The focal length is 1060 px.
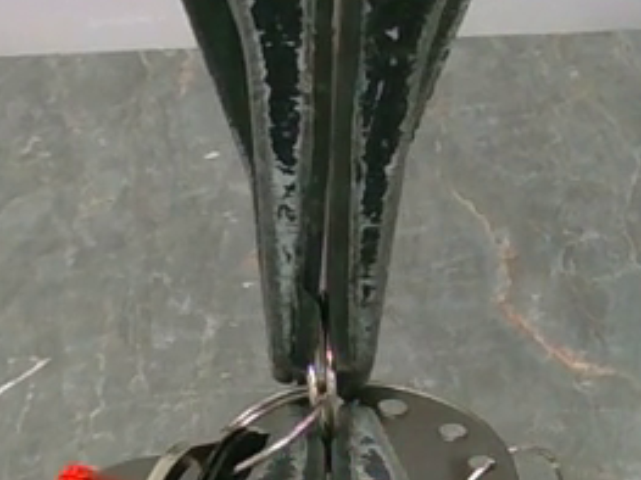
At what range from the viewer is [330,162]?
0.381ft

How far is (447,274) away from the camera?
603 mm

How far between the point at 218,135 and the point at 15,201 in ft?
0.483

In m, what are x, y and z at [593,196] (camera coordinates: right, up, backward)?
(0.165, 0.026, -0.634)

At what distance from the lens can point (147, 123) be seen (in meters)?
0.785

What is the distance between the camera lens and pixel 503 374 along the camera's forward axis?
0.537 m

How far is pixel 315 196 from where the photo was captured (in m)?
0.118

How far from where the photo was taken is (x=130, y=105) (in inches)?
31.90

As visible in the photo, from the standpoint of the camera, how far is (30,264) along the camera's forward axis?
0.677 metres

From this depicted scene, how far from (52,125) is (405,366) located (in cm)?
38.4

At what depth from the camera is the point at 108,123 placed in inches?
31.28

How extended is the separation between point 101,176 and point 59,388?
202 mm

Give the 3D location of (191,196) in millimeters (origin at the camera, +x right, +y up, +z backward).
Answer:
(-86, 28, -705)

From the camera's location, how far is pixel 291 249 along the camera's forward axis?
12.0cm

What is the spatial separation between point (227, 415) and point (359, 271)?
17.25 inches

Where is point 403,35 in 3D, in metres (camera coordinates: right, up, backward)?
(0.009, 0.021, -0.111)
